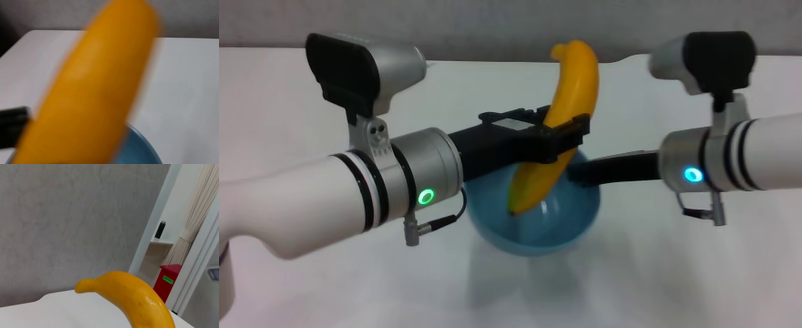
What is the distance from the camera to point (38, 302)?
1.691 ft

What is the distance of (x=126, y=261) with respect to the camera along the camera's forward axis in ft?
2.87

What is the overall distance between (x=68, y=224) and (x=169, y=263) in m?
2.48

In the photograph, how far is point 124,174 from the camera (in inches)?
24.65

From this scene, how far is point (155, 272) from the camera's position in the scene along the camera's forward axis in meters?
2.90

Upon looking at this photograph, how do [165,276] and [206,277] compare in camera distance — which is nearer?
[206,277]

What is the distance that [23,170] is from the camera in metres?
0.41

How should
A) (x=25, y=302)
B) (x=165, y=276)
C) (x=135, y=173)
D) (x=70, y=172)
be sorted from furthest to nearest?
(x=165, y=276) > (x=135, y=173) > (x=25, y=302) > (x=70, y=172)

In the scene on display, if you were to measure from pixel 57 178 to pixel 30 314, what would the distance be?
0.31m

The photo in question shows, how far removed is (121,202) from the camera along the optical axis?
0.67m

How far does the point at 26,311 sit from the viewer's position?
1.539 feet

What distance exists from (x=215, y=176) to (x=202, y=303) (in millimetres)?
1385

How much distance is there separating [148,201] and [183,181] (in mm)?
2084

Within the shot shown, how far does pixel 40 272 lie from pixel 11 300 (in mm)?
96

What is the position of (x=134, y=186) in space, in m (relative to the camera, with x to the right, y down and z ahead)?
(0.088, -0.200, 0.687)

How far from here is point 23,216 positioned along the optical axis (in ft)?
1.50

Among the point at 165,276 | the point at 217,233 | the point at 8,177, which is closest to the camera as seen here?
the point at 8,177

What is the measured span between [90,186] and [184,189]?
2.35 metres

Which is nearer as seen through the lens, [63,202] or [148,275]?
[63,202]

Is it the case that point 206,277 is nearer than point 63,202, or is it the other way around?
point 63,202

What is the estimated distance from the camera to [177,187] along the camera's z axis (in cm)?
266.8

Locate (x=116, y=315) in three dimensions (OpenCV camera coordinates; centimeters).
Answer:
(2.5, 19.2, 58.1)

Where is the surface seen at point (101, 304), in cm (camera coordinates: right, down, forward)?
(-1.6, 16.8, 60.8)
